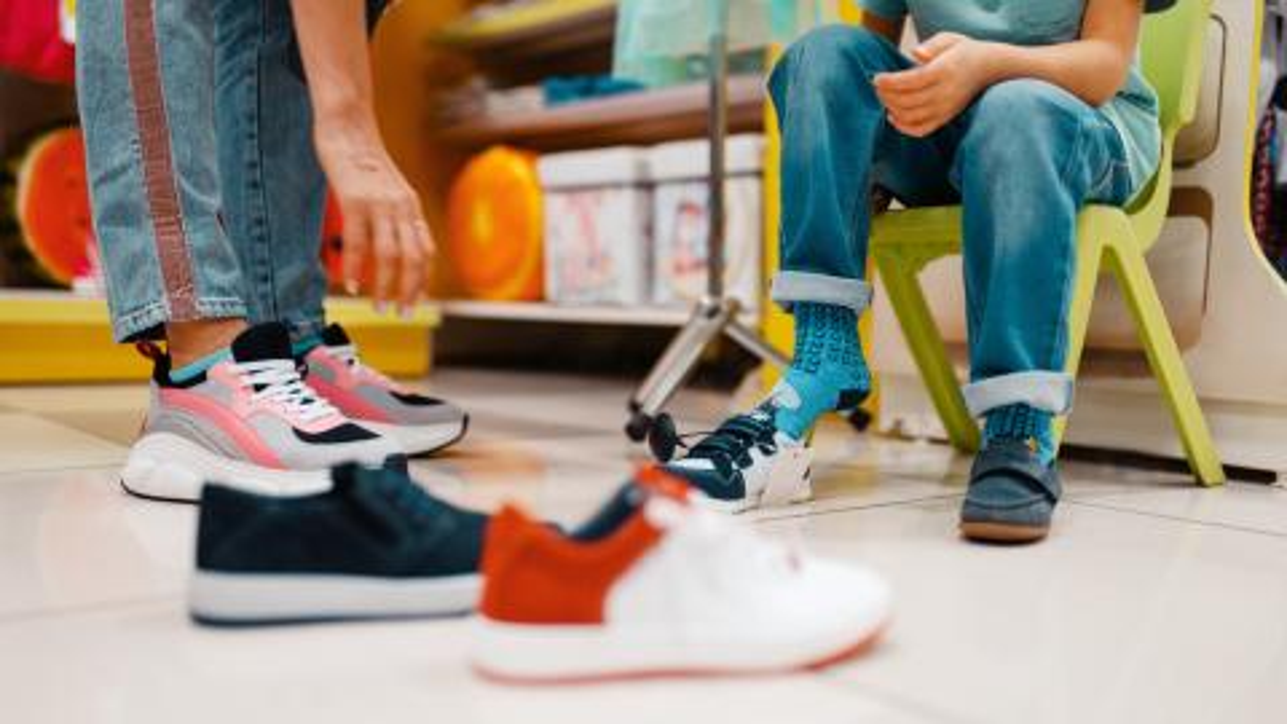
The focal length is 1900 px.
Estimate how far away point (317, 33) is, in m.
1.246
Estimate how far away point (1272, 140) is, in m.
1.688
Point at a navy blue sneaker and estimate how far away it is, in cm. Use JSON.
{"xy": [333, 553], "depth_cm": 104.8}
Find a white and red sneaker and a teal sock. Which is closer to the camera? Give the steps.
White and red sneaker: pixel (660, 593), depth ≈ 97.8 cm
Teal sock: pixel (821, 368), depth ≈ 139.1 cm
Depths: 97.8 < 139.1
Closer: white and red sneaker
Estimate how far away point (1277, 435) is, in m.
1.565
